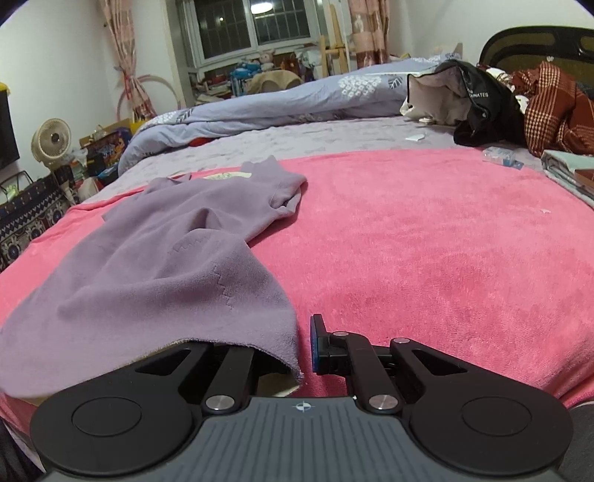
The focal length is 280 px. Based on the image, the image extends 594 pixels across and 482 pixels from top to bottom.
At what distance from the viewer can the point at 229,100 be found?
1022mm

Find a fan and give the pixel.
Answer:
(50, 143)

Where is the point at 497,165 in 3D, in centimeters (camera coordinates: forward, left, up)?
(43.3, -38.8, 18.1)

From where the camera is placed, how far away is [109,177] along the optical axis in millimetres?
1580

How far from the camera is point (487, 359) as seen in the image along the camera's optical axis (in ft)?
0.455

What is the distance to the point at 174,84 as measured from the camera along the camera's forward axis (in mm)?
2012

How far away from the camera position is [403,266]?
0.214 metres

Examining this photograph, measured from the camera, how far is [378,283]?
0.201 meters

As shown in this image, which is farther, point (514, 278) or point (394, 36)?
point (394, 36)

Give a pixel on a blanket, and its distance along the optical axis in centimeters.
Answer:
(427,241), 24.4 centimeters

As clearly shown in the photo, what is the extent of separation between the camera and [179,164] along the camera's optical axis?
0.781 m

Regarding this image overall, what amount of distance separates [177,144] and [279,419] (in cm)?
119.5

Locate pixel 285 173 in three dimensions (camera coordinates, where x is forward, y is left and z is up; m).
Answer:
(0.424, 0.027, 0.131)

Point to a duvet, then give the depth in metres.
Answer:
(260,100), 0.989 metres

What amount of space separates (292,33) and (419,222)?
10.724 ft

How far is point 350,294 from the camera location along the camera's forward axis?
0.644ft

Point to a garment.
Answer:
(178, 260)

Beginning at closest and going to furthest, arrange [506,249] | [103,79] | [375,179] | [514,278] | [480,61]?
1. [514,278]
2. [506,249]
3. [375,179]
4. [480,61]
5. [103,79]

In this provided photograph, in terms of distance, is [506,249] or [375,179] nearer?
[506,249]

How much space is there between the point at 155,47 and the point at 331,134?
7.694 feet

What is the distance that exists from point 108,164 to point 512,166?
2.270m
